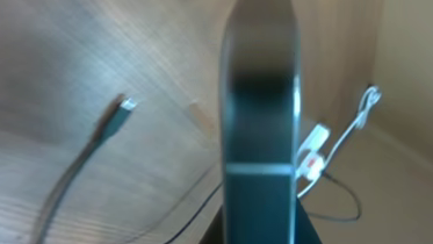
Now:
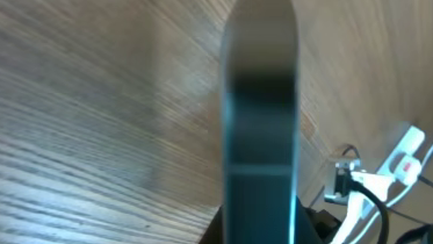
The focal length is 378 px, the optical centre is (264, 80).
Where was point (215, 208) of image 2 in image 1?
[104, 213]
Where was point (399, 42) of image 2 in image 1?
[305, 44]
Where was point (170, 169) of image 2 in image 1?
[46, 174]
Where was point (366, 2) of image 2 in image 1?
hidden
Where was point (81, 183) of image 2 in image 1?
out of view
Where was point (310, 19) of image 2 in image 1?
[210, 18]
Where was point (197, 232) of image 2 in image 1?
[83, 239]
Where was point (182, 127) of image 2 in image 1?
[60, 129]
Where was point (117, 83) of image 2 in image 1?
out of view
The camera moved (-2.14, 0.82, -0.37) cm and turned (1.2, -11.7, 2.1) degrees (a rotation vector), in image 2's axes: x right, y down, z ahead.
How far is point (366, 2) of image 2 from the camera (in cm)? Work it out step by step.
Same point in image 1: hidden, so can't triangulate
Depth by eye: about 37.4 cm
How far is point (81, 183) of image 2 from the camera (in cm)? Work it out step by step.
Same point in image 1: out of view, so can't triangulate
Depth by eye: about 23.2 cm
